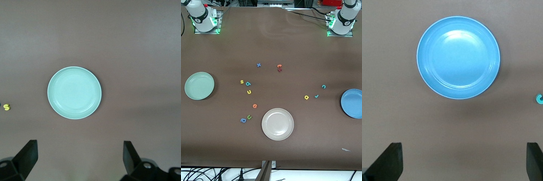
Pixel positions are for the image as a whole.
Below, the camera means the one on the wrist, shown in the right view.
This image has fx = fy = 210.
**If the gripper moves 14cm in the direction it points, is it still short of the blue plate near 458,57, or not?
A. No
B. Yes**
B. Yes

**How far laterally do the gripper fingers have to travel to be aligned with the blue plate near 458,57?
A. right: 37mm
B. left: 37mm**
B. left: 37mm

